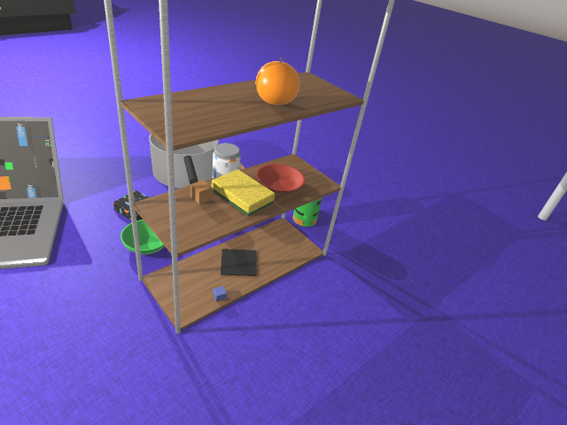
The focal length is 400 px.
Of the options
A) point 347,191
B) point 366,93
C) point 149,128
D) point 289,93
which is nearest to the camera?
point 149,128

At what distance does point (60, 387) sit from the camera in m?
0.687

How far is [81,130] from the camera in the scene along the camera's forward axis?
4.517 feet

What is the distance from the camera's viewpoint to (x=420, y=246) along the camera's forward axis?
111.9cm

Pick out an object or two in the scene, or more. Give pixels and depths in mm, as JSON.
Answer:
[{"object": "cube", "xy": [201, 191], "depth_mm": 777}, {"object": "sponge", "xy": [243, 192], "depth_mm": 799}, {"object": "bowl", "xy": [280, 178], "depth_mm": 899}, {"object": "tile", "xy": [238, 262], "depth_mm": 961}]

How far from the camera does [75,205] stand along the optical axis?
3.490 ft

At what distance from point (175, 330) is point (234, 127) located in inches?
16.83

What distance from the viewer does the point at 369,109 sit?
187.8 centimetres

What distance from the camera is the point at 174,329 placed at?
2.644ft

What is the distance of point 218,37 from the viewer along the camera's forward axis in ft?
8.156

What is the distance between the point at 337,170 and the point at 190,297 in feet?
2.403

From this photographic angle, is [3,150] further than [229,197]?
Yes

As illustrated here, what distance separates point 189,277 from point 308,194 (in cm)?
32.9

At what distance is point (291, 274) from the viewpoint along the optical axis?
0.971m

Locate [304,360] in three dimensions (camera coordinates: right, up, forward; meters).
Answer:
(0.041, -0.291, 0.789)

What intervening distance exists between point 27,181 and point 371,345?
0.923 m

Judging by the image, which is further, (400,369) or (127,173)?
(400,369)

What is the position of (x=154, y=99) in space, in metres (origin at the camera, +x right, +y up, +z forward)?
(-0.213, 0.187, 0.664)
